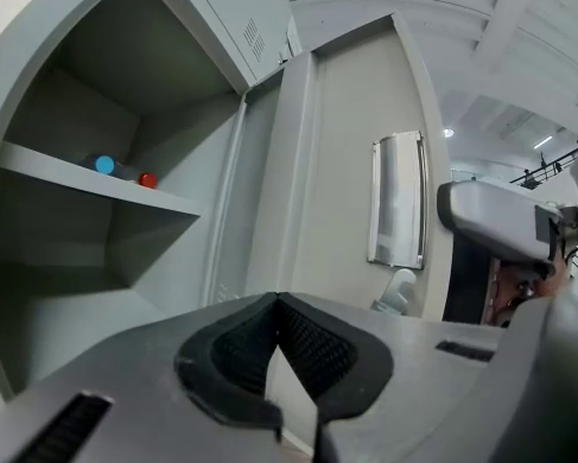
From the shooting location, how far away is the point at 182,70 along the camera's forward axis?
0.679 ft

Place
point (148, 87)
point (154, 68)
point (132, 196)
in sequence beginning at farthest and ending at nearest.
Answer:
point (148, 87)
point (154, 68)
point (132, 196)

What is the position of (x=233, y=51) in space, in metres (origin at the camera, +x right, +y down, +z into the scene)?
(-0.077, -0.259, 0.175)

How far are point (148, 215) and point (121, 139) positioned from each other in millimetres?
283

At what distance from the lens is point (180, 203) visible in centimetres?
23.5

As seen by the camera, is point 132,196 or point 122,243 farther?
point 122,243

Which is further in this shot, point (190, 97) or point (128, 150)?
point (128, 150)

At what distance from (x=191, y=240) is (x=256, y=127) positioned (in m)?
0.213

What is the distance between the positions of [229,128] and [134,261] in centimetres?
34.5

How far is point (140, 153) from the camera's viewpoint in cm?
34.1

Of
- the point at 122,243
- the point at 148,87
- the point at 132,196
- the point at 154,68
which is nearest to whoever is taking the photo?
the point at 132,196

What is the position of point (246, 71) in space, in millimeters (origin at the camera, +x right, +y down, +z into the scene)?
(-66, -258, 218)

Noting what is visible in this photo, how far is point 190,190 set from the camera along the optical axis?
11.11 inches

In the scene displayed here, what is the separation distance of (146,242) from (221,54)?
36.6cm

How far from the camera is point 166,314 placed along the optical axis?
282 millimetres

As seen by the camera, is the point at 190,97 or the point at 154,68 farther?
the point at 190,97

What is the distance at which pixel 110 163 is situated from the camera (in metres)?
0.197

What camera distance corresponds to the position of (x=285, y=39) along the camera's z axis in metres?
0.324

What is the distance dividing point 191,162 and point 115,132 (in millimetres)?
319

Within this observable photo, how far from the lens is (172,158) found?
0.303m

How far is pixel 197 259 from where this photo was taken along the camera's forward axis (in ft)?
0.878

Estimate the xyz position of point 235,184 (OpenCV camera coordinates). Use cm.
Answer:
(-8.0, -6.9, 25.3)

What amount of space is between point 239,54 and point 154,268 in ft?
1.336
